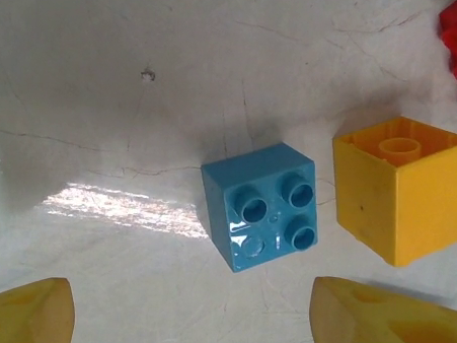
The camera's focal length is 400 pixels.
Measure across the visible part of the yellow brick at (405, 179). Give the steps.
Actual size: about 5.3 cm
Edges: (402, 116), (411, 261)
Apparent size = sqrt((411 - 402)^2 + (261 - 116)^2) = 145 px
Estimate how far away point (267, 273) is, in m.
0.160
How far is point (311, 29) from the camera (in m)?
0.131
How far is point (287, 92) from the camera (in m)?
0.136
